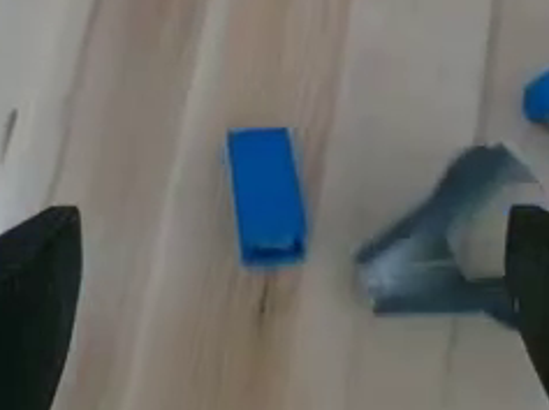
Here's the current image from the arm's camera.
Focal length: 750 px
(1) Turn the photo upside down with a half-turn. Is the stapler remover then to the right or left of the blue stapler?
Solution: left
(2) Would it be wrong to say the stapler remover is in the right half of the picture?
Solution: no
